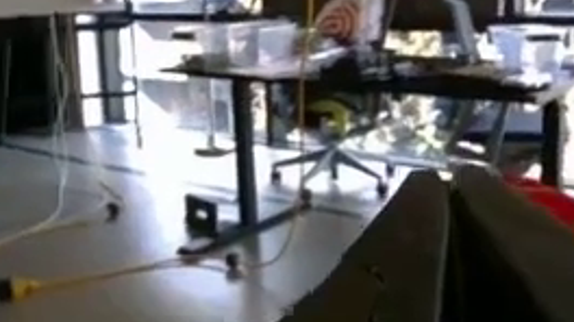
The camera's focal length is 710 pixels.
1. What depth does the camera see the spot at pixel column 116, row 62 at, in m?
5.057 m
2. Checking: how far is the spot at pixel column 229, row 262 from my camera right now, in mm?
3055 mm
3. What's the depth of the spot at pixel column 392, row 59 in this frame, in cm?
277.2 cm
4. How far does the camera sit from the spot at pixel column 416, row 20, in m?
3.666 m
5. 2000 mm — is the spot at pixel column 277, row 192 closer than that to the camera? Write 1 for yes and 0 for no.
0
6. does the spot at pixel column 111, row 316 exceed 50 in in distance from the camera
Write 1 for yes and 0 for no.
1
